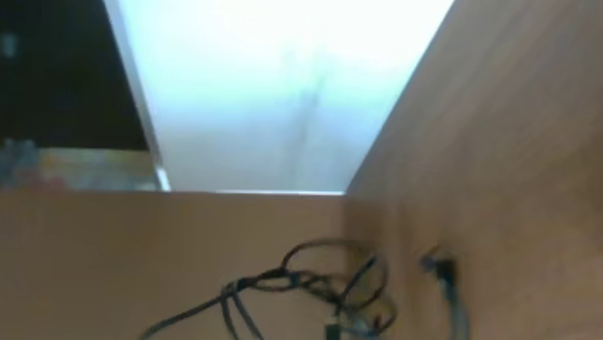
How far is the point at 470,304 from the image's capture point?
0.54m

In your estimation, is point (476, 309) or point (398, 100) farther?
point (398, 100)

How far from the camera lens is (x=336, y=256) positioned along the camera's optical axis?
1.14 metres

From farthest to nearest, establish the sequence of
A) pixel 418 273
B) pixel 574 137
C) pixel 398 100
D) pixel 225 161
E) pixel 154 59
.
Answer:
pixel 225 161, pixel 398 100, pixel 154 59, pixel 418 273, pixel 574 137

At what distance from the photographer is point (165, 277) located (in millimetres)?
1099

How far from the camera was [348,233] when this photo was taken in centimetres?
114.9

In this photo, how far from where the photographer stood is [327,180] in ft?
3.71

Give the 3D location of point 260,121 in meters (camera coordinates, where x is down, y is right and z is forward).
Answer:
(-0.075, -0.061, 0.902)

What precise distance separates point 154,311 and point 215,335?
12.0 cm

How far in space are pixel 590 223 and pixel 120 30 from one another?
0.57m

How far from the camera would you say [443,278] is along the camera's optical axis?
0.62 metres

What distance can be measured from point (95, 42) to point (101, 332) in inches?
20.12

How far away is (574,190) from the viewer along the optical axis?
372 mm

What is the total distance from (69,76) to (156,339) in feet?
1.65

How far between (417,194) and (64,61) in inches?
27.88

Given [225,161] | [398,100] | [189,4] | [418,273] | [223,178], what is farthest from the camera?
[223,178]

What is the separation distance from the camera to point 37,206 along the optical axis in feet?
3.72

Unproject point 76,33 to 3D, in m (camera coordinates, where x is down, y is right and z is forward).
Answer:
(-0.232, -0.379, 1.030)

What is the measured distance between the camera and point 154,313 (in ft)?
3.52

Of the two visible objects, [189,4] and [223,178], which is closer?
[189,4]

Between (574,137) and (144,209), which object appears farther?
(144,209)

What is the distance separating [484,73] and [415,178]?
0.23 m

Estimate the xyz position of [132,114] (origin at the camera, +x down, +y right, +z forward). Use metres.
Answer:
(-0.100, -0.307, 1.092)
